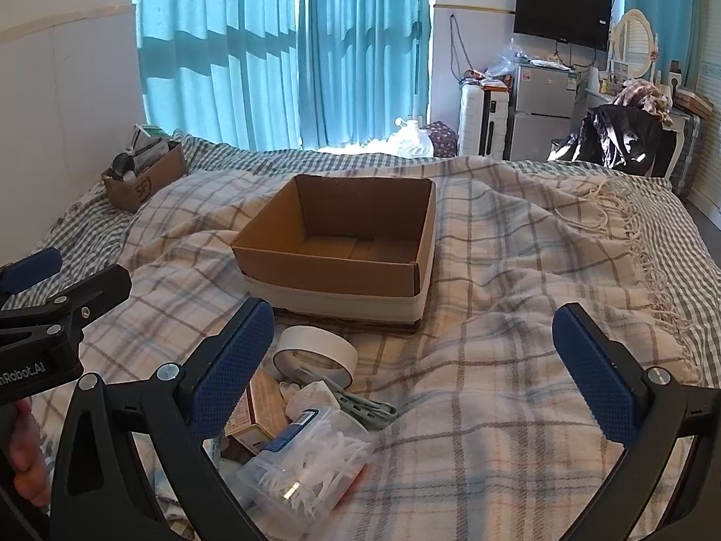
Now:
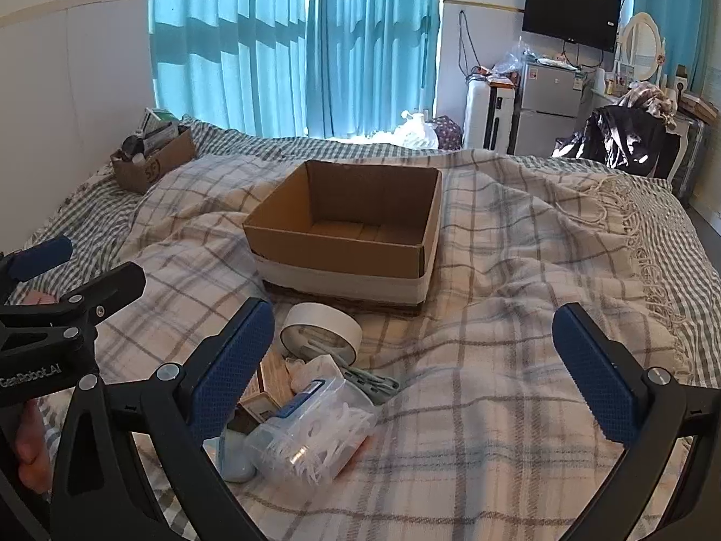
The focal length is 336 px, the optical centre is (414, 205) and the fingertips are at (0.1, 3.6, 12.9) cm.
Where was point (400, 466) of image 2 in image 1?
[398, 497]
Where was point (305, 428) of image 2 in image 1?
[298, 460]
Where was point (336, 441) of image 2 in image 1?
[331, 472]
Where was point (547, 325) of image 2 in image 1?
[549, 341]
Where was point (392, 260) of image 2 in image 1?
[385, 278]
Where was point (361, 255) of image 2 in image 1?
[353, 274]
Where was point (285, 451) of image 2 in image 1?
[278, 484]
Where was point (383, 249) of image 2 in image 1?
[375, 267]
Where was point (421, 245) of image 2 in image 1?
[415, 263]
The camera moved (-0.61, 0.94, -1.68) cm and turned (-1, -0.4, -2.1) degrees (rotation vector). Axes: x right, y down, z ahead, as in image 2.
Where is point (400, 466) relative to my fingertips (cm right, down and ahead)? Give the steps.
Same point in image 1: (398, 497)
Lens distortion: too large to triangulate
Estimated depth ~ 17.1 cm
Right of the camera ~ -1.0 cm
Down from the camera ~ 17.1 cm
Offset = (right, down, depth) - fingertips = (-1.0, 17.1, 17.1) - (0.1, 3.6, 12.9) = (-1.1, 13.5, 4.2) cm
Would the fingertips close on that exact spot? no
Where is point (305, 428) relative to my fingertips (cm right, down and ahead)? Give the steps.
Same point in image 1: (298, 460)
Lens distortion: too large to triangulate
Estimated depth ~ 17.9 cm
Right of the camera ~ -7.3 cm
Down from the camera ~ 14.8 cm
Offset = (right, down, depth) - fingertips = (-7.3, 14.8, 17.9) - (0.1, 3.6, 12.9) = (-7.4, 11.2, 5.0) cm
Would the fingertips close on that exact spot? no
